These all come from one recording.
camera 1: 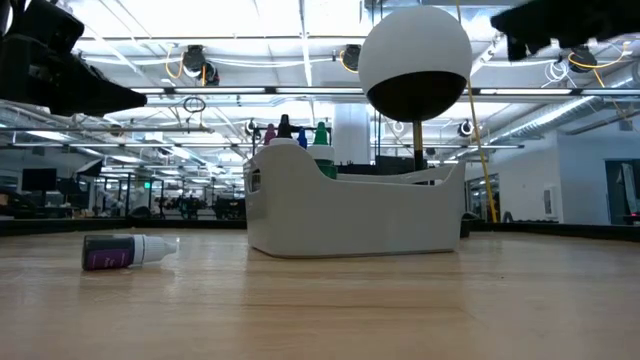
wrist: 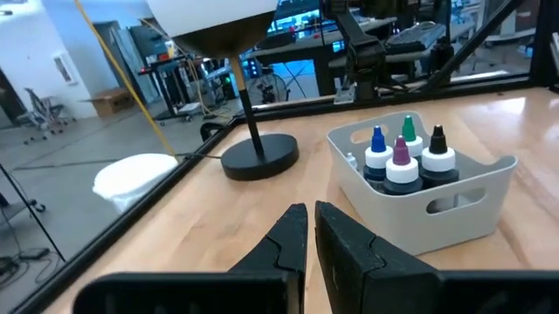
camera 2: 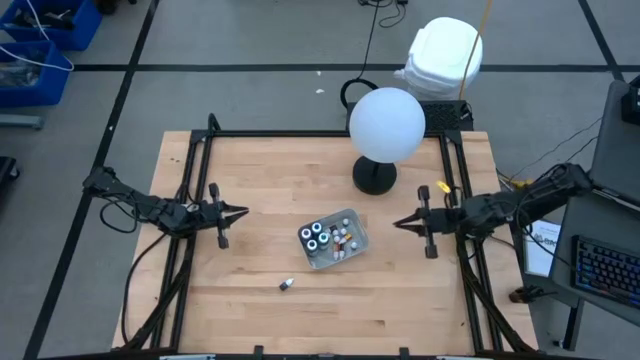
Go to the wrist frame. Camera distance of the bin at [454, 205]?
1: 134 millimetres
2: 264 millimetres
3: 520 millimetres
2

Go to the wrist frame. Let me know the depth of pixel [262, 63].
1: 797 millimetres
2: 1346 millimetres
2

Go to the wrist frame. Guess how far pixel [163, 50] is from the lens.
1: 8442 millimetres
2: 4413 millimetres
2

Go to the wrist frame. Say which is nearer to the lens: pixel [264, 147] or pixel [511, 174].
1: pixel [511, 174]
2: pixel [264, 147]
1

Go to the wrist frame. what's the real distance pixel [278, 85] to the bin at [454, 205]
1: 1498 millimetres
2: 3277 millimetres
2

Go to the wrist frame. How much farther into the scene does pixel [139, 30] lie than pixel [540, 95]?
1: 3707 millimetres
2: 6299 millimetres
1

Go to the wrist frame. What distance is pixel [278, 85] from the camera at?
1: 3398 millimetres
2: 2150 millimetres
1

